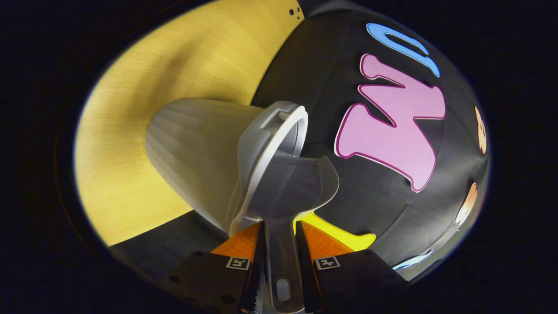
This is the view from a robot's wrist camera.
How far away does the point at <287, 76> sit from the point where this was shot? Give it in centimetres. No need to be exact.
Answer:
Roughly 37 centimetres
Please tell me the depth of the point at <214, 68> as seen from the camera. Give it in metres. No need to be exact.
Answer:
Roughly 0.26 metres
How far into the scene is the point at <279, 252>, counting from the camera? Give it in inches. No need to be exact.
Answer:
Roughly 3 inches
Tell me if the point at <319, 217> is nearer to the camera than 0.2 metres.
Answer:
No
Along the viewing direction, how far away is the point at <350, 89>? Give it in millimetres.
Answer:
Roughly 287 millimetres
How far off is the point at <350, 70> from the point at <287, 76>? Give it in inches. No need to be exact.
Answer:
Roughly 8 inches
